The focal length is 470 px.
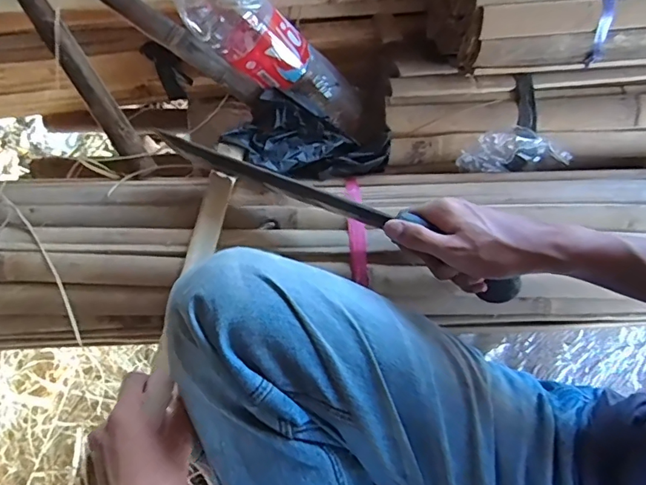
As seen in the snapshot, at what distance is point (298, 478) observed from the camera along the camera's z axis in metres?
0.390

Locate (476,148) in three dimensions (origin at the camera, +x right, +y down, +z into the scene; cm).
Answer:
(18.2, -11.2, 57.2)

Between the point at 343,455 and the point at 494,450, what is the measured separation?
0.442ft

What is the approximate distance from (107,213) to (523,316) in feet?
1.564

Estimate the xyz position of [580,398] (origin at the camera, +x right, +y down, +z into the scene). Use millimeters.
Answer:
(260, 157, 491)

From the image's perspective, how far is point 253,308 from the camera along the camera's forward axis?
368mm

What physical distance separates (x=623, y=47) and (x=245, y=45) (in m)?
0.440

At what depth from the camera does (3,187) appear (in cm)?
51.7

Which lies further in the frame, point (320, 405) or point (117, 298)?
point (117, 298)

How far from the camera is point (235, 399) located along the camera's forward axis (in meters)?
0.376

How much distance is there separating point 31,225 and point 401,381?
0.416 m

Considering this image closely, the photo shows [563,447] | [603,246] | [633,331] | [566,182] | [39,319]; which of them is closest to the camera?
[603,246]

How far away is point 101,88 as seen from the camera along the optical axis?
0.536 metres

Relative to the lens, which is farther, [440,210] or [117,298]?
[117,298]

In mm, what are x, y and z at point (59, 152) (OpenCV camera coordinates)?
(-717, -244, 1243)

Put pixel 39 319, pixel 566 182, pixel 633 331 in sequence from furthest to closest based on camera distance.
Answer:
pixel 633 331
pixel 566 182
pixel 39 319

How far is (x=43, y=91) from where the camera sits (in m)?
0.618

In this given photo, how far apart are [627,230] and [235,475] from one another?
0.480m

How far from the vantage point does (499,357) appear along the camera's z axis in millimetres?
610

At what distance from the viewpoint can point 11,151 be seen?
1.197 metres

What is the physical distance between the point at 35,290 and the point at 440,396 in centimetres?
41.9

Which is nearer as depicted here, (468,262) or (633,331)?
(468,262)

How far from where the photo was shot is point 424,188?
0.544 metres
